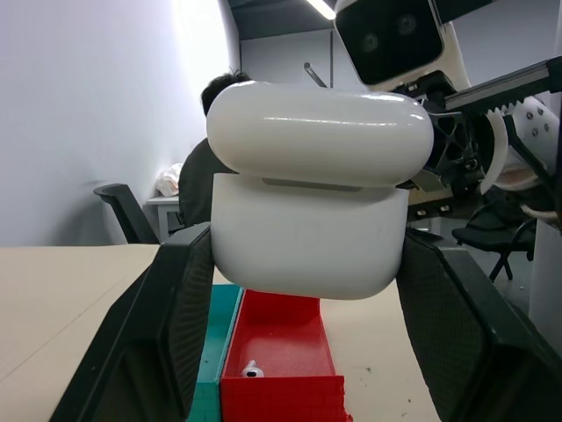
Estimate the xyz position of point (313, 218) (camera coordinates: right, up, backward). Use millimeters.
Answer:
(9, -2, -85)

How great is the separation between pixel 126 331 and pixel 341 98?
0.066 metres

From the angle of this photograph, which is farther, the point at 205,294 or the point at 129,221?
the point at 129,221

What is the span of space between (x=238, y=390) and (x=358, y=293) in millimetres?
146

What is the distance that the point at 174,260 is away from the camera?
0.242ft

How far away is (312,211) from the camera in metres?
0.085

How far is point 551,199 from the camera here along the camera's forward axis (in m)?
0.229

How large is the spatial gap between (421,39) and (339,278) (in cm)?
12.0

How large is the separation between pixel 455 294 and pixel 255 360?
25.4 cm

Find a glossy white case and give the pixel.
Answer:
(315, 212)

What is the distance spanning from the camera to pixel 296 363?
0.286m

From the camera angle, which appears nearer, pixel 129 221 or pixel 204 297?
pixel 204 297

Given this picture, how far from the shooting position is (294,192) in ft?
0.280

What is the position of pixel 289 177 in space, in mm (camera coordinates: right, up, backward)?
(3, 8, -81)

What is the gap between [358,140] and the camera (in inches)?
2.91

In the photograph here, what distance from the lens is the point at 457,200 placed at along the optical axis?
0.462ft

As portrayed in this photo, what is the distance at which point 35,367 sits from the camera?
30.3cm

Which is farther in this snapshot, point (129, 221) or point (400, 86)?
point (129, 221)

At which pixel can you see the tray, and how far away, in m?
(281,356), 0.295 m
